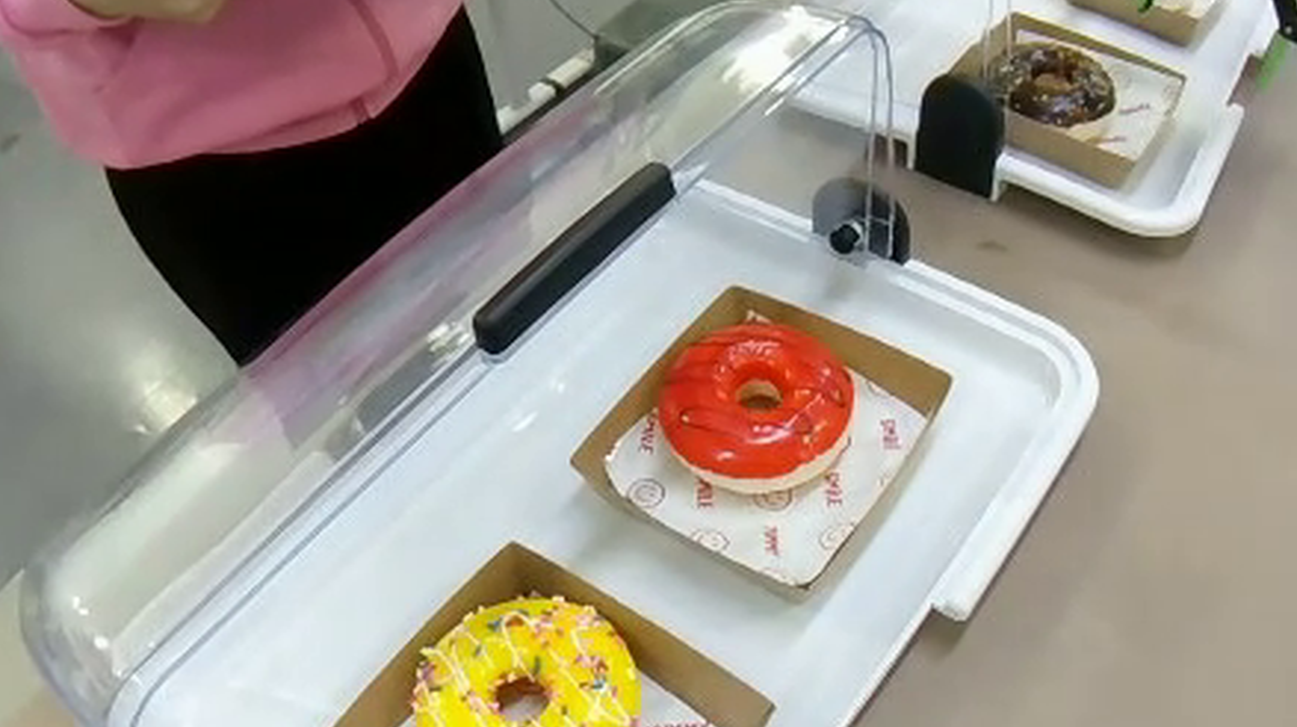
If you cut out the chocolate donut near (1056, 87) and the yellow donut near (551, 648) and pasted them in a row reversing their left-to-right order, which would be leftmost, the chocolate donut near (1056, 87) or the yellow donut near (551, 648)? -> the chocolate donut
To push the chocolate donut near (1056, 87) away from the yellow donut near (551, 648), which side of the chocolate donut near (1056, 87) does my hand go on, left or right, from the camera's view? -> left
